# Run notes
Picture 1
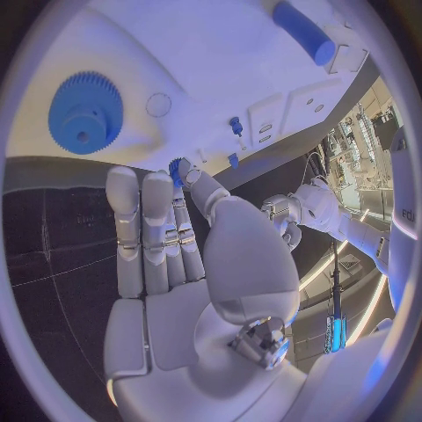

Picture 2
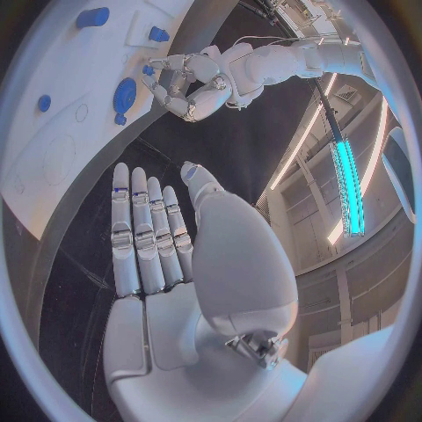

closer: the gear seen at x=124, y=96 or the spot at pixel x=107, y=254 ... the gear seen at x=124, y=96
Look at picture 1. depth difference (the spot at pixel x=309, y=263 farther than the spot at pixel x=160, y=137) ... 892 millimetres
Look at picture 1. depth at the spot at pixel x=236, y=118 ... 140 millimetres
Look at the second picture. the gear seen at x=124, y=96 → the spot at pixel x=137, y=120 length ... 142 millimetres
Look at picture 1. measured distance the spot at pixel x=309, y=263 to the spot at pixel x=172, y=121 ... 1620 millimetres
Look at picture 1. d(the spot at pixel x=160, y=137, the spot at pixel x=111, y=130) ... 65 millimetres
